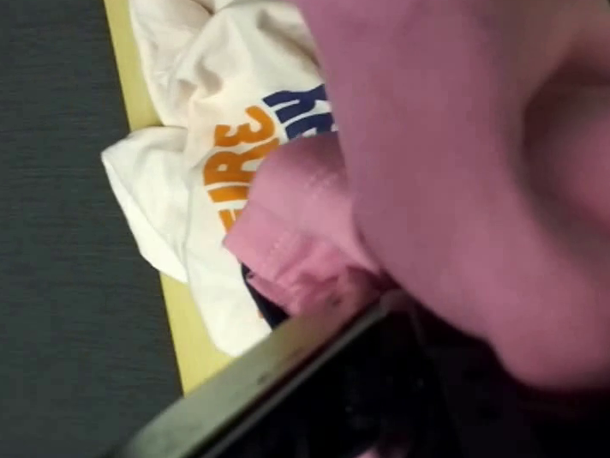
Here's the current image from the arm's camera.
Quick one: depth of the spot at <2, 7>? Measured from the camera, the spot at <2, 7> is 1.287 m away.
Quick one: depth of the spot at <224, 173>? Measured from the camera, the spot at <224, 173> is 0.375 m away.
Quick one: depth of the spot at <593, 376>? Measured from the camera, the spot at <593, 376> is 0.096 m away.
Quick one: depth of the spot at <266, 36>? Measured from the camera, the spot at <266, 36> is 0.343 m away.
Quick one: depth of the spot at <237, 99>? Measured from the camera, the spot at <237, 99> is 0.367 m away.
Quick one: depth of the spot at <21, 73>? Measured from the camera, the spot at <21, 73> is 1.324 m away.
